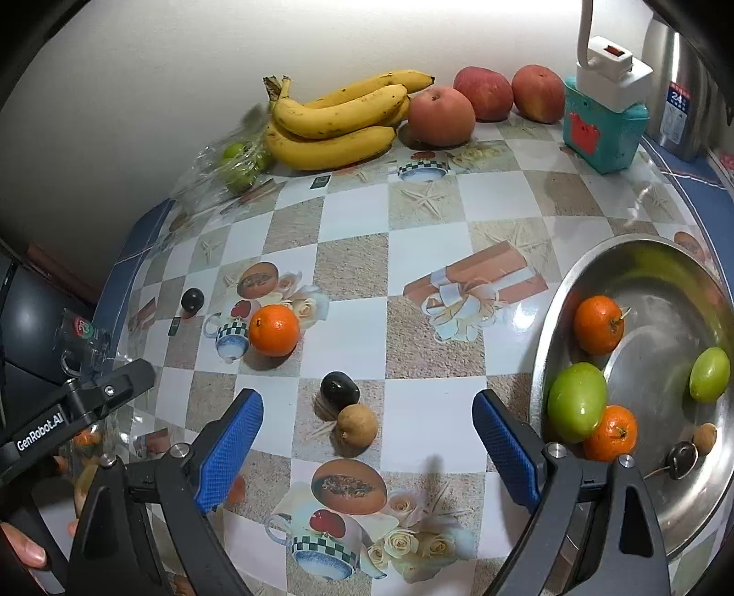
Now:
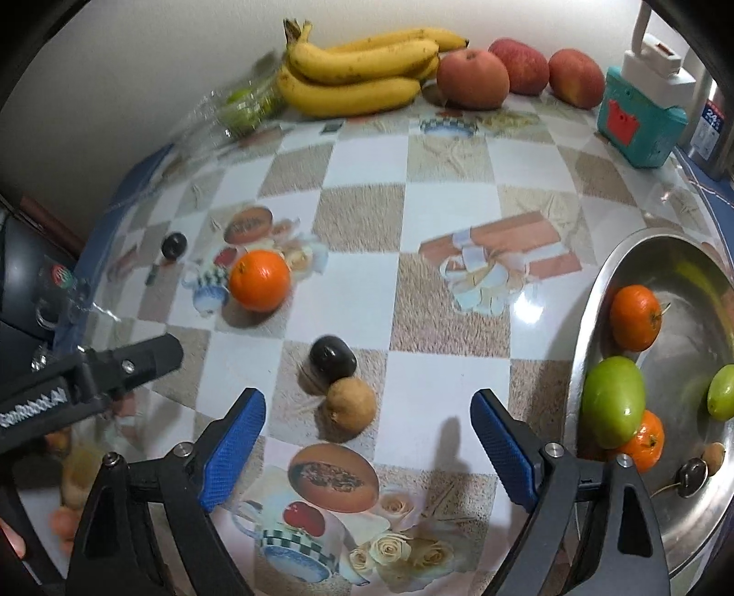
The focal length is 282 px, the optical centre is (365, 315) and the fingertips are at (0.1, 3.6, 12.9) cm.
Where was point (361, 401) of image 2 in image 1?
[364, 421]
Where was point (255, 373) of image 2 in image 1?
[277, 407]
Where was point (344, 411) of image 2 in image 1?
[351, 431]
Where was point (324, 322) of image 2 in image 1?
[330, 360]
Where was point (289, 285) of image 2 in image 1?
[299, 332]
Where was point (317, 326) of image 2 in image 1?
[325, 365]
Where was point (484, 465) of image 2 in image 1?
[472, 465]
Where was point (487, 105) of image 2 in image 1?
[456, 141]
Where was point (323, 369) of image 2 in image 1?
[333, 399]
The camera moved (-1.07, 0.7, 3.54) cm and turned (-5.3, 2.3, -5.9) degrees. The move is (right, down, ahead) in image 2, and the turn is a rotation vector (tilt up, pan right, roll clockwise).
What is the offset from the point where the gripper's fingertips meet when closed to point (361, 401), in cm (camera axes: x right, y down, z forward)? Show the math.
In image 1: (364, 421)
Lens distortion: small
With the camera's turn undone = (364, 421) rotated by (5.3, -2.3, 5.9) degrees = (344, 391)
Disparity in x = 344 - 361 = -17 px
Pixels from centre = 344 - 365 = -21 px
Depth = (focal length * move right - pixels from centre * move ahead) / disparity = (282 * (-1.07) - (-21) * 3.54) / (-17) = (-301.74 - (-74.34)) / (-17) = -227.4 / (-17) = 13.4 cm
Right of the camera = (x - centre x) * depth / focal length = (361 - 365) * 13.4 / 282 = -0.2 cm
Down from the camera = (y - centre y) * depth / focal length = (401 - 315) * 13.4 / 282 = 4.1 cm
Offset = (right, down, depth) - fingertips = (-0.2, 4.1, 13.4) - (0.1, 3.6, 12.9) = (-0.3, 0.5, 0.5) cm
If I closed now, would that point be between the fingertips? yes
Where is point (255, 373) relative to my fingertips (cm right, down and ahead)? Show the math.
In image 1: (277, 407)
Lens distortion: small
With the camera's turn undone = (277, 407) rotated by (5.3, -2.3, 5.9) degrees = (259, 370)
Disparity in x = 259 - 255 = 4 px, too small to triangulate
Depth by eye ≈ 16.8 cm
Right of the camera ≈ -7.0 cm
Down from the camera ≈ 3.7 cm
Offset = (right, down, depth) - fingertips = (-7.0, 3.7, 16.8) - (0.1, 3.6, 12.9) = (-7.1, 0.1, 3.9) cm
If I closed now, would that point be between the fingertips? no
